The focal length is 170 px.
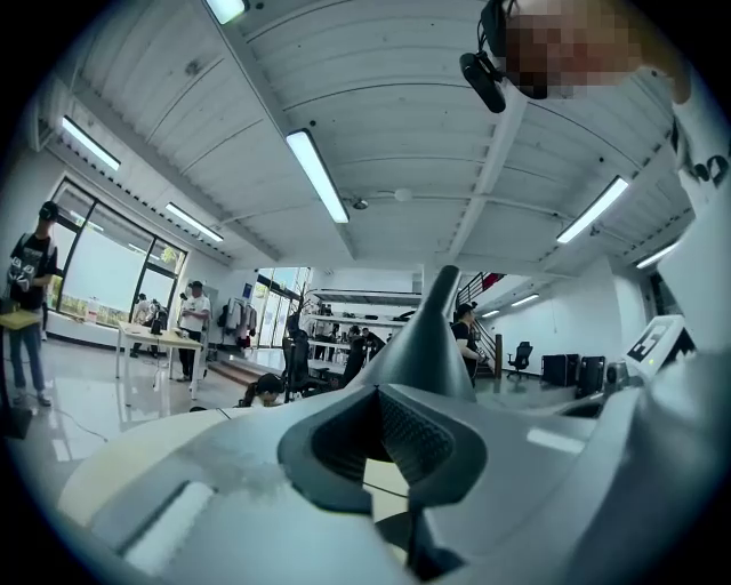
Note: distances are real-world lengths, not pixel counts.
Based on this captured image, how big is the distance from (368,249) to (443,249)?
41.62 inches

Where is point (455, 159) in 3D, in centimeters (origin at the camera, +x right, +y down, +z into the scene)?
(64.4, -102.4, 99.6)

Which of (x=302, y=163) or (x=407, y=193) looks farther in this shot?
(x=407, y=193)

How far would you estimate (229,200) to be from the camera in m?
1.48

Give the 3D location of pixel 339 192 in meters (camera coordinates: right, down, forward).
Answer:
(-0.263, -0.970, 1.440)

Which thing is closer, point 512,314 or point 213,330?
point 213,330

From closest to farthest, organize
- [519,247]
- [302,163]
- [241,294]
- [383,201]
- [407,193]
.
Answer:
[302,163] < [407,193] < [383,201] < [519,247] < [241,294]

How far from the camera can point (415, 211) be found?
1.61 meters

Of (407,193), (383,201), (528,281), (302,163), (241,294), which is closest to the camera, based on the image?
(302,163)

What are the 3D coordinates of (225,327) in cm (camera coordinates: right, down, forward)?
(-276.9, 58.8, 276.2)

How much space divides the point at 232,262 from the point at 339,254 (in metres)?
2.24

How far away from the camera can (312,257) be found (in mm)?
2640

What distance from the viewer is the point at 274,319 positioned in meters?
3.77

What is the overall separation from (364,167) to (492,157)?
0.94 m

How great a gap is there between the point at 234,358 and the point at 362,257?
2838 mm

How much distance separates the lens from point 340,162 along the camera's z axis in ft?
3.73

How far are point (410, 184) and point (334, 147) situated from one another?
2.246 feet

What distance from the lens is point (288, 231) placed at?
2.10m

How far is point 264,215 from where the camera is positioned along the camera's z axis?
1777 mm

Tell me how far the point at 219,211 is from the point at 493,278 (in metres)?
5.30

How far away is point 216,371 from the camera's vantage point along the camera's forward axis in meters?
1.91

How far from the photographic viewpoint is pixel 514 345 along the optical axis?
10.714 feet

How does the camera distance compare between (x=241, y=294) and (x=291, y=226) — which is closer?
(x=291, y=226)
